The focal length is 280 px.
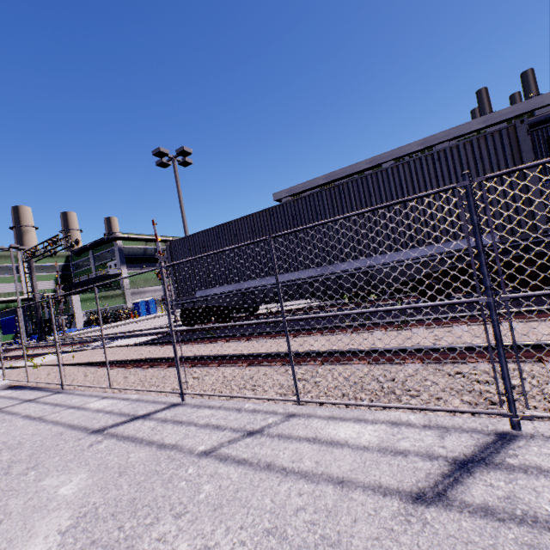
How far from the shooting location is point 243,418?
3.47 meters

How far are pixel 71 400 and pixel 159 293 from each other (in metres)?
50.6

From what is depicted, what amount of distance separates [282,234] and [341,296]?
13.1m

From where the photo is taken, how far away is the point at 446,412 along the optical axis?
2600 mm

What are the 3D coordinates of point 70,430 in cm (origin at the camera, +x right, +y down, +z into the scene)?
(-306, 232, 411)

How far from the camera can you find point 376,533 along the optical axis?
1683 mm

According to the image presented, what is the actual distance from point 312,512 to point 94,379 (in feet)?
21.5

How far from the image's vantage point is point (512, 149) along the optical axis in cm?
638

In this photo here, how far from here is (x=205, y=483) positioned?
2406 mm

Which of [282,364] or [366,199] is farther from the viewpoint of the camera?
[366,199]

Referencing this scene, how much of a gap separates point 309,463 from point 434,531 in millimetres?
1024

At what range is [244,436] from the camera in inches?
120

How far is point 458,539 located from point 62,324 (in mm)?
34088

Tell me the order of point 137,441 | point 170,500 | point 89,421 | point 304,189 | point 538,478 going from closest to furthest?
point 538,478 → point 170,500 → point 137,441 → point 89,421 → point 304,189

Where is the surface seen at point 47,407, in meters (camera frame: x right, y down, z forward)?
(-4.47, 2.61, 5.40)

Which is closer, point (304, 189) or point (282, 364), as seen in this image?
point (282, 364)

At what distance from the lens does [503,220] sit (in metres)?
6.52

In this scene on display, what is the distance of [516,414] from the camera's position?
2334 millimetres

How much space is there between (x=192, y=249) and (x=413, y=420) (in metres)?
10.4

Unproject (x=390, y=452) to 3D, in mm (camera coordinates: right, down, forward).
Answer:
(998, 1533, 2375)

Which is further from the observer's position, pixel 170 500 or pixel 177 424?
pixel 177 424

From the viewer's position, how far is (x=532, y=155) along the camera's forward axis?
6152mm

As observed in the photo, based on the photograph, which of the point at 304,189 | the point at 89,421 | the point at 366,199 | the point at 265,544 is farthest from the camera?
the point at 304,189
